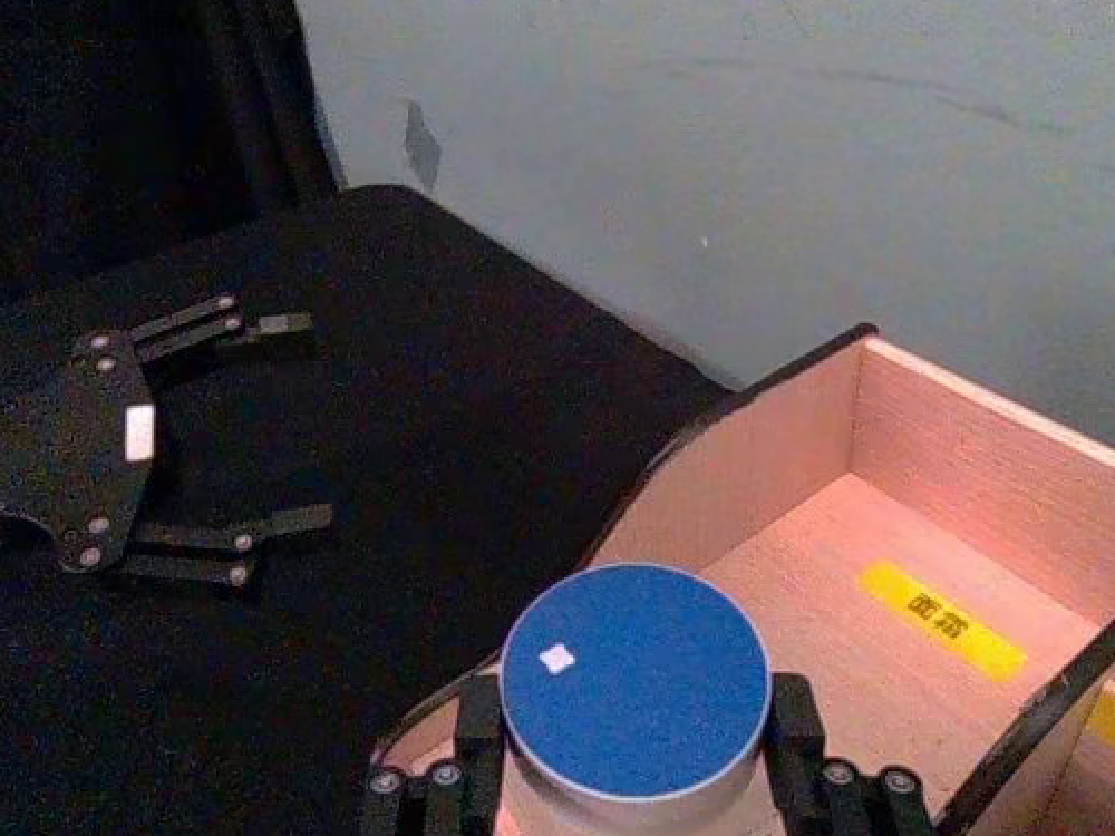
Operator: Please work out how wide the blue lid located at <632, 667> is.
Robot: roughly 5 cm
